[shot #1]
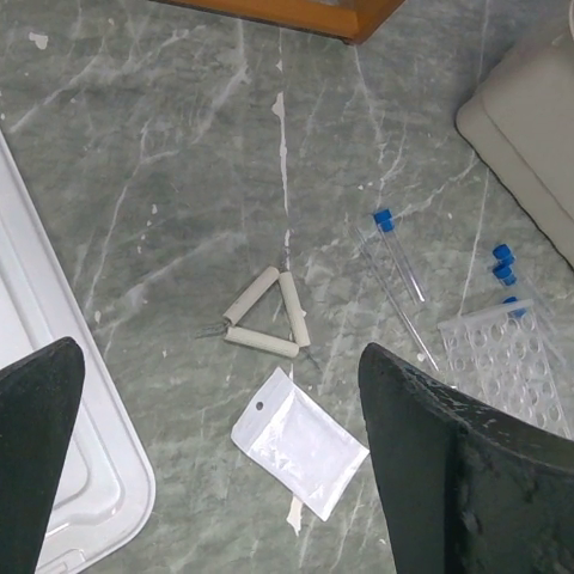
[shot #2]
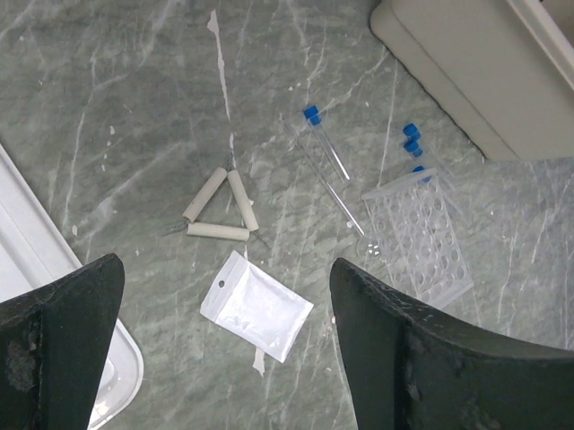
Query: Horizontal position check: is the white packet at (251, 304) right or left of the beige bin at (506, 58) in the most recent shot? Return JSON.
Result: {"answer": "left"}
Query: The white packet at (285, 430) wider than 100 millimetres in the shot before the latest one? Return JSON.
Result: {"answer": false}
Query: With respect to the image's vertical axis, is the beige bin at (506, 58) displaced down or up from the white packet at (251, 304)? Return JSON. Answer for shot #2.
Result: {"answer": "up"}
